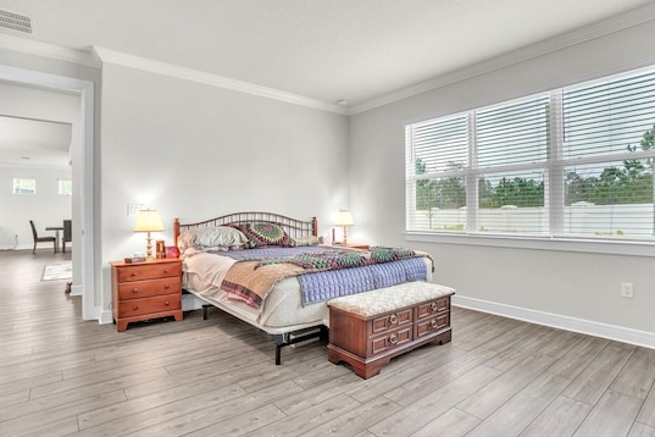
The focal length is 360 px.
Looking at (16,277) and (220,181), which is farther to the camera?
(16,277)

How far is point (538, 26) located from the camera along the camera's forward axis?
322 centimetres

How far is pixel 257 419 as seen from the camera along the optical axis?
2.03 meters

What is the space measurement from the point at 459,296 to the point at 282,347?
2.46 meters

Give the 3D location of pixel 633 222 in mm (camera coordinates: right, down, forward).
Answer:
(2667, 36, 3115)

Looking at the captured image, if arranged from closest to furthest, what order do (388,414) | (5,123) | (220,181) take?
1. (388,414)
2. (220,181)
3. (5,123)

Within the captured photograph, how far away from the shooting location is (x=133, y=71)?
390 centimetres

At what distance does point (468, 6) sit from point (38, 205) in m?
13.1

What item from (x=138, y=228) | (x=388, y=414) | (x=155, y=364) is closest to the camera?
(x=388, y=414)

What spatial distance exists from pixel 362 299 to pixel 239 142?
2933 millimetres

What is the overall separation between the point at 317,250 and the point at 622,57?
11.0 ft

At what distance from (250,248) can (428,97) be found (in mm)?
2996

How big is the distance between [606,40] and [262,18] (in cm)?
308

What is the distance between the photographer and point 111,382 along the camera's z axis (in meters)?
2.46

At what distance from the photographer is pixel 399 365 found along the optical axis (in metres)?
2.72

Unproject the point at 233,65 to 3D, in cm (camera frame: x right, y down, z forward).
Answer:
(-108, -177, 408)

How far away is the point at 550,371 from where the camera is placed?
2.61 metres

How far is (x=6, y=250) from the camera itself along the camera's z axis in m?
10.3

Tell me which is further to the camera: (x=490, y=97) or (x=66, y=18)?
(x=490, y=97)

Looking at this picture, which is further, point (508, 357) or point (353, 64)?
point (353, 64)

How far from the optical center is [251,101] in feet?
15.8

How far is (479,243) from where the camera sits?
4166 millimetres

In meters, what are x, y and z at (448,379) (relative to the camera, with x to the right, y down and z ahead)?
(0.84, 1.11, 2.51)
